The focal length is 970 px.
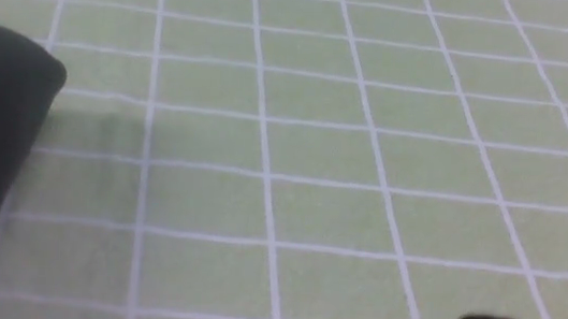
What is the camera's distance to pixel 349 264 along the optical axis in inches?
14.32

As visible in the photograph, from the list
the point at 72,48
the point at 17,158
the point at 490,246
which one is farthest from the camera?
the point at 72,48

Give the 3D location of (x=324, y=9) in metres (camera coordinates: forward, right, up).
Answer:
(0.524, 0.022, 0.081)

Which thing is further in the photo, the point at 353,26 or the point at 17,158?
the point at 353,26

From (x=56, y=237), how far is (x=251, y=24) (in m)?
0.19

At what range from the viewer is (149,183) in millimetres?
379

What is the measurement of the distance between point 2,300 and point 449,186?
19.3cm

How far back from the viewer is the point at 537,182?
0.43 meters

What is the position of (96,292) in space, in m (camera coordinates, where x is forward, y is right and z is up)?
(0.328, -0.063, -0.045)

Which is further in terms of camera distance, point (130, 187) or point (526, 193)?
point (526, 193)

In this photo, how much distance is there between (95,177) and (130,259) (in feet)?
0.15

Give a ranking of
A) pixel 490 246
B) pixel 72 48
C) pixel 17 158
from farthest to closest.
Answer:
pixel 72 48
pixel 490 246
pixel 17 158

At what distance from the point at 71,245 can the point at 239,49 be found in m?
0.16

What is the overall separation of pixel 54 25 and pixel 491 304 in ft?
0.78

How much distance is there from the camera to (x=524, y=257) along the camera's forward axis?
388 millimetres

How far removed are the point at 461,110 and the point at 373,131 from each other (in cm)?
5.5

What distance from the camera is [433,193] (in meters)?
0.41

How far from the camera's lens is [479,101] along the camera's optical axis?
0.48m

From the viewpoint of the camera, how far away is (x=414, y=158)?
1.402 ft

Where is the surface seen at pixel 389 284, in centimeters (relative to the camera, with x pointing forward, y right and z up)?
(36.1, 3.9, -4.6)

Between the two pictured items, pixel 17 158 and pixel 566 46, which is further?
pixel 566 46

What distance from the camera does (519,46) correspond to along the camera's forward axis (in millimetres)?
532

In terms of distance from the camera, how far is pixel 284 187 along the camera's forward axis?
39.3cm
